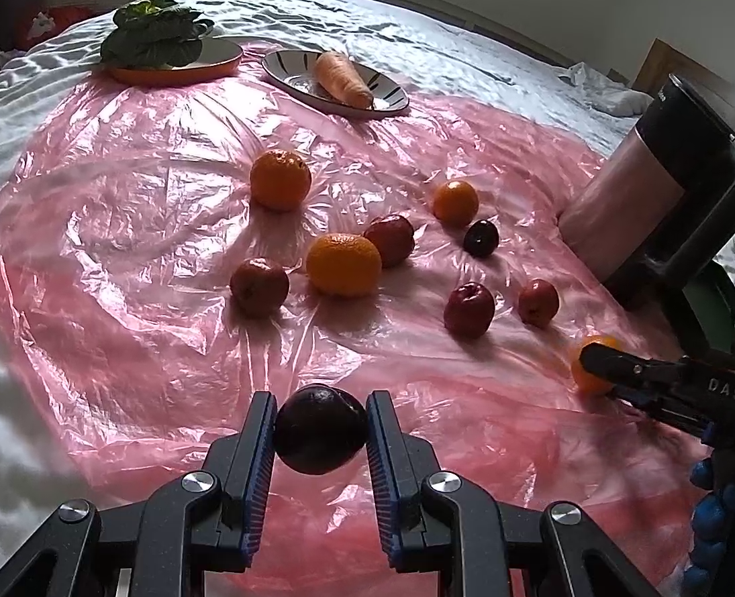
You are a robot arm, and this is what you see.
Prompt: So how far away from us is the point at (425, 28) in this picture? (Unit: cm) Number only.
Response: 104

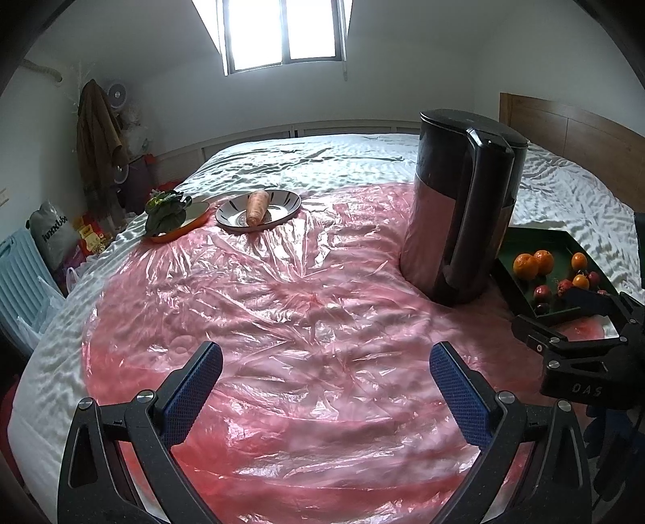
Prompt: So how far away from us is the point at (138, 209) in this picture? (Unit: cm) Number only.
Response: 156

